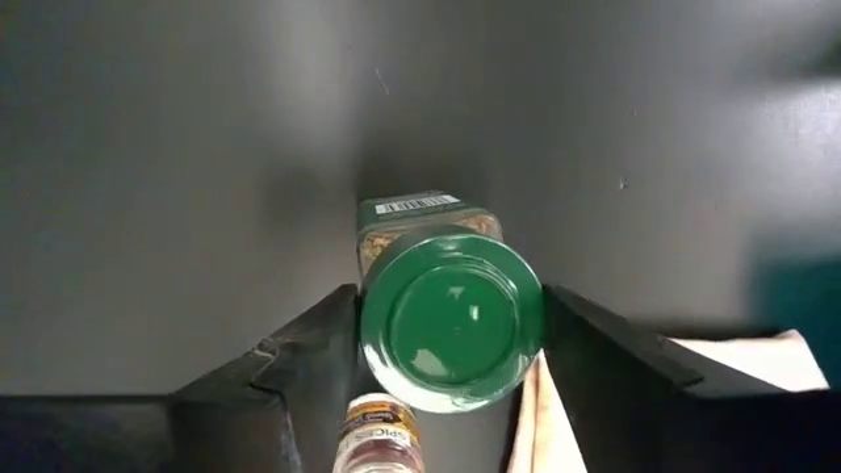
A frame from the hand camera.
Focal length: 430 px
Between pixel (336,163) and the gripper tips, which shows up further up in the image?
pixel (336,163)
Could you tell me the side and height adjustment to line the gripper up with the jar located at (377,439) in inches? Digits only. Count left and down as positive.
[+1.1, +3.6]
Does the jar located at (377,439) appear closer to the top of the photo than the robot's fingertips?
no
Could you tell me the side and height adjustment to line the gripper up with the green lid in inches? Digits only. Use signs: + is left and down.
[+0.1, -0.4]
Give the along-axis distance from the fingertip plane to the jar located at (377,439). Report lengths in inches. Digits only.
1.8
